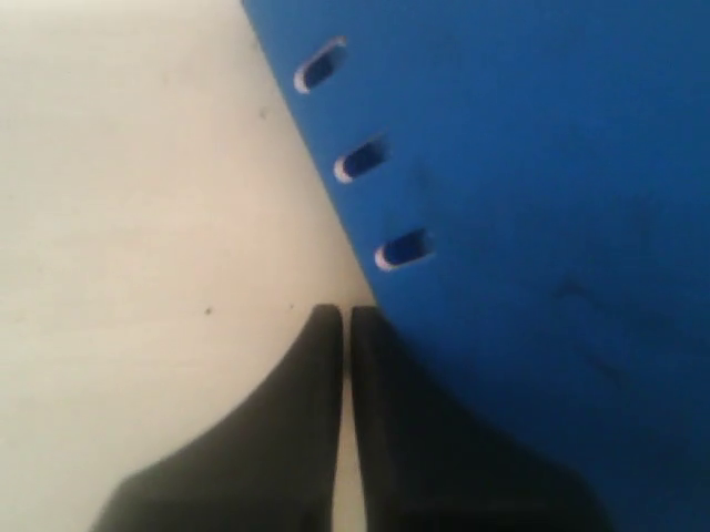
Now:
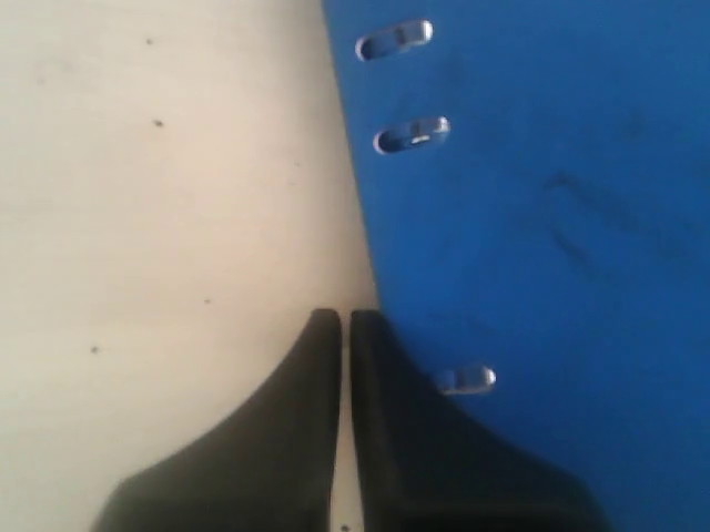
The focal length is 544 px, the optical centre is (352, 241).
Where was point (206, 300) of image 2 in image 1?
[314, 270]
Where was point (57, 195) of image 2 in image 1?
[186, 171]
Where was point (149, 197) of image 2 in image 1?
[263, 172]
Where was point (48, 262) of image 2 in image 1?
[178, 229]
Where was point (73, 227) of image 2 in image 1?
[199, 199]
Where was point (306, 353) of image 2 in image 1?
on the gripper
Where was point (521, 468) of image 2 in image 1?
on the gripper
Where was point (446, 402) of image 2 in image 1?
on the gripper
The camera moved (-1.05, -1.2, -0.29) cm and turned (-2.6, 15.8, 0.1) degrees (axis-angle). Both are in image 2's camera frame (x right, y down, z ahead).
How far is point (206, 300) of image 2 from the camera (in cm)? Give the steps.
Match in image 1: (314, 270)
Lens distortion: small
Without the rotation = (314, 270) rotated by (2.6, -15.8, -0.1) degrees = (156, 246)
Disparity in y = 246 - 300 = -54 px
Pixels from centre = 246 - 241 = 5 px
Depth = (focal length × move down - pixels from centre × move ahead) / disparity = (544 × (-1.2) - 5 × (-0.29)) / (-54) = (-652.8 - (-1.45)) / (-54) = -651.35 / (-54) = 12.1 cm
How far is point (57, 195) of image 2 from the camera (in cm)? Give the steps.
Match in image 1: (186, 171)
Lens distortion: small
Without the rotation = (186, 171) rotated by (2.6, -15.8, -0.1) degrees = (0, 135)
Disparity in y = 135 - 195 = -60 px
Pixels from centre = 135 - 241 = -106 px
Depth = (focal length × move down - pixels from centre × move ahead) / disparity = (544 × (-1.2) - (-106) × (-0.29)) / (-60) = (-652.8 - 30.74) / (-60) = -683.54 / (-60) = 11.4 cm
